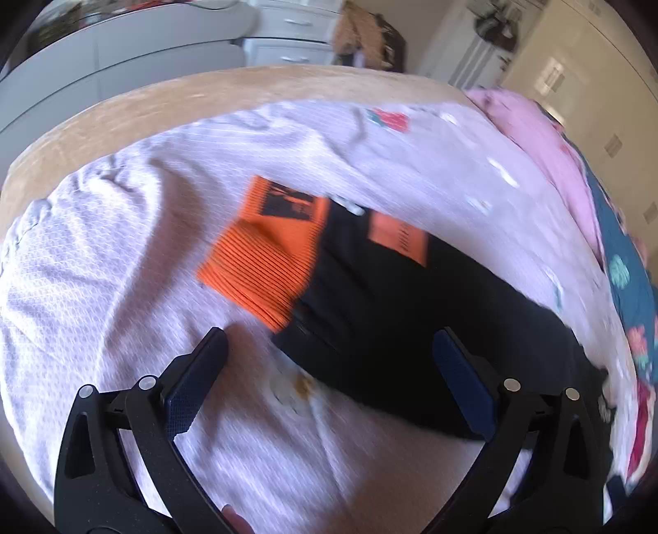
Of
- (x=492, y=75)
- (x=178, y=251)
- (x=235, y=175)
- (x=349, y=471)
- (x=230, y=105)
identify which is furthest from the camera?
(x=492, y=75)

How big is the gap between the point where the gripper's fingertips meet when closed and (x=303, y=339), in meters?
0.02

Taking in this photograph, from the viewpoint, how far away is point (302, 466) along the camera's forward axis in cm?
8.8

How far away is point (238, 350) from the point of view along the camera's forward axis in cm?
11.1

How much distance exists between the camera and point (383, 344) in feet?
0.43

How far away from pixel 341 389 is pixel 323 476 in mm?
48

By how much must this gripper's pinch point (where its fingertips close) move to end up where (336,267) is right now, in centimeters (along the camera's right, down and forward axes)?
(0.5, -3.2, 1.3)

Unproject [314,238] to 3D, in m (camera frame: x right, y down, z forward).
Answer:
(-0.008, -0.014, 0.147)

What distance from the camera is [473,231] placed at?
208mm

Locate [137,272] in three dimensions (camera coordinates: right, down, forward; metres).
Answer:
(-0.100, 0.005, 0.104)

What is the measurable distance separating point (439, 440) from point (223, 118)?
293mm

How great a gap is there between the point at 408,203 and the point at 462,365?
142mm

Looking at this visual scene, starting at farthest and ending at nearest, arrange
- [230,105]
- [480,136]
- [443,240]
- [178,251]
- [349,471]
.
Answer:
[480,136]
[230,105]
[443,240]
[178,251]
[349,471]

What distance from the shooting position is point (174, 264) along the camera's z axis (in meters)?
0.12

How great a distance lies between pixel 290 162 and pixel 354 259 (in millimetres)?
90

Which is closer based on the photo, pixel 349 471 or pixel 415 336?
pixel 349 471

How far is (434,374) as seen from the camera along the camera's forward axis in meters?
0.13

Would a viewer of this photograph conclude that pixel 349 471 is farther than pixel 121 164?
No

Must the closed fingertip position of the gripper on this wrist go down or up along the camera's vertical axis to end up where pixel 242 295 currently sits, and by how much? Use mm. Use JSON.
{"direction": "up", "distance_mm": 19}

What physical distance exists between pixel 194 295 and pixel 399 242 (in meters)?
0.13

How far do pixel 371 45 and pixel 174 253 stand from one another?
59.91 inches

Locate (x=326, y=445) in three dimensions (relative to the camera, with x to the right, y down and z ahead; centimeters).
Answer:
(-0.1, 8.7, 9.8)

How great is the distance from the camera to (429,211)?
0.650 feet

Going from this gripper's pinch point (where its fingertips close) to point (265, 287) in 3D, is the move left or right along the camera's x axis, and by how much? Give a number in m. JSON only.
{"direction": "left", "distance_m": 0.031}

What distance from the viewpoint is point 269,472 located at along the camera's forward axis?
0.271ft

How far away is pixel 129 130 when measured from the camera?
0.17 metres
